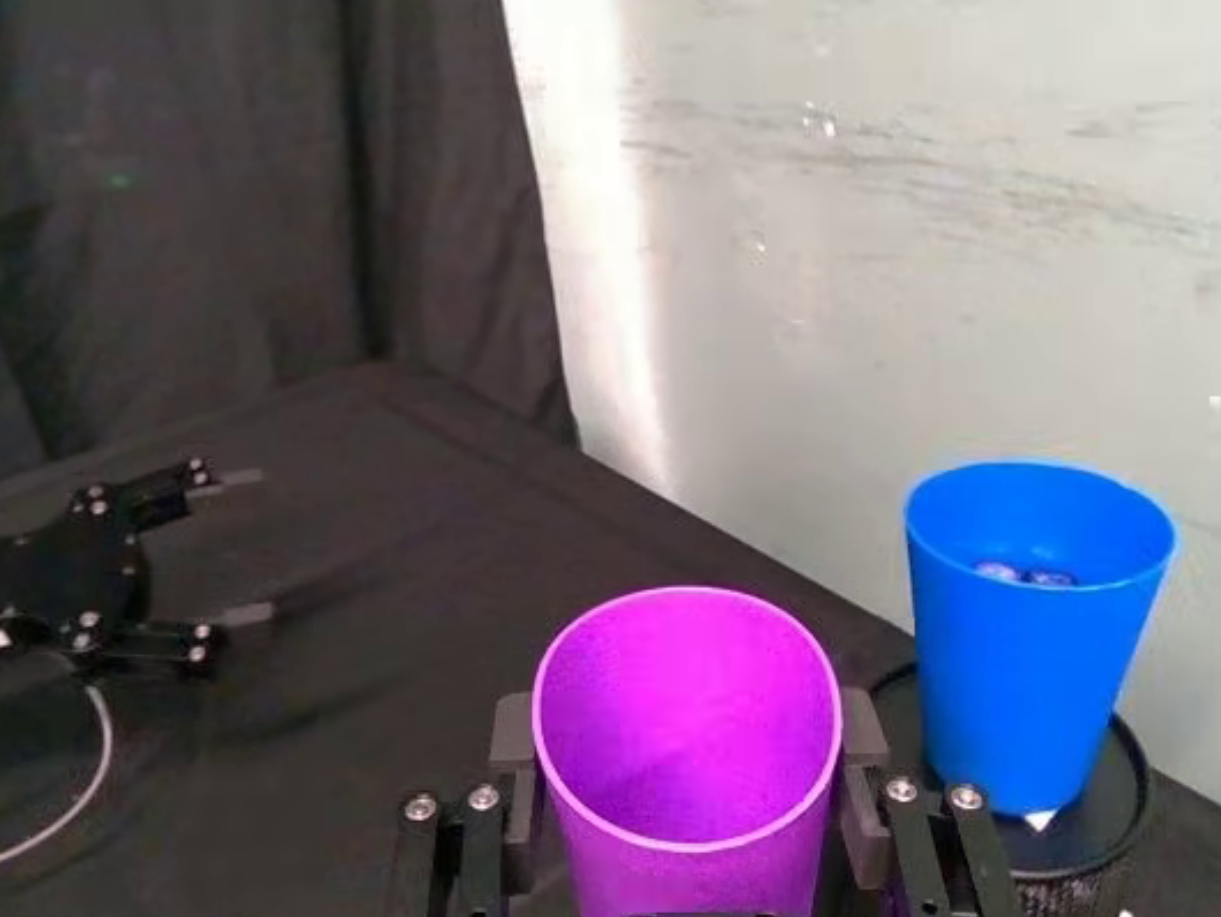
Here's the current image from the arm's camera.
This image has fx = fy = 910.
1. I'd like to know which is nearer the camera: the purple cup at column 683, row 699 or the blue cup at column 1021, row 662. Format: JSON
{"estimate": "purple cup"}
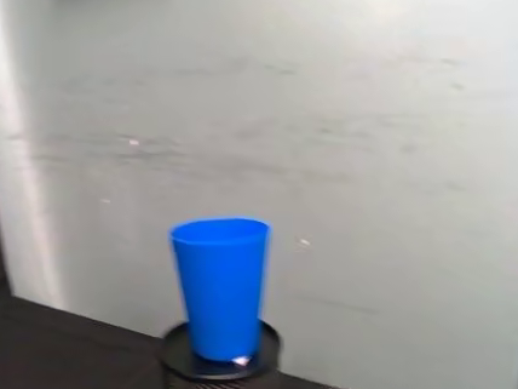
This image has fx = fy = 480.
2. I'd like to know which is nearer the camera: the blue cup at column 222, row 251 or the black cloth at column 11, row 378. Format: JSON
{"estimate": "blue cup"}
